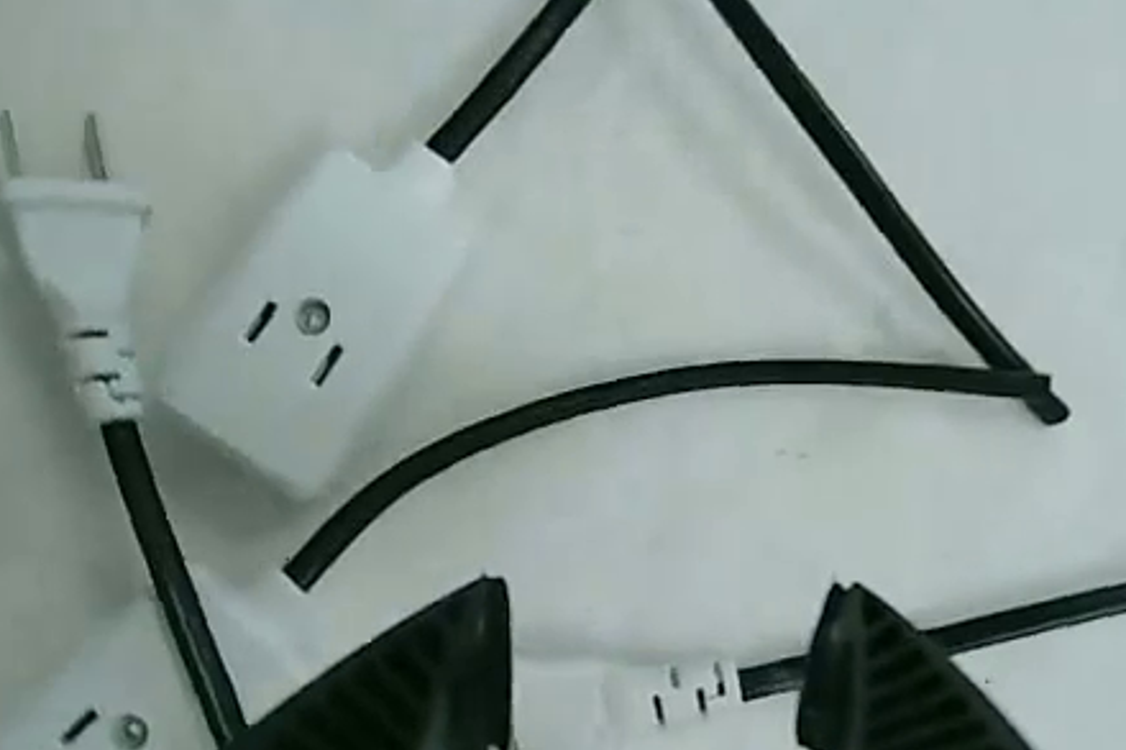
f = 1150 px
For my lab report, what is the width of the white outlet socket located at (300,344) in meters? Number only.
0.029
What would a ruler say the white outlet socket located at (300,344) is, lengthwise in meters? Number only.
0.058
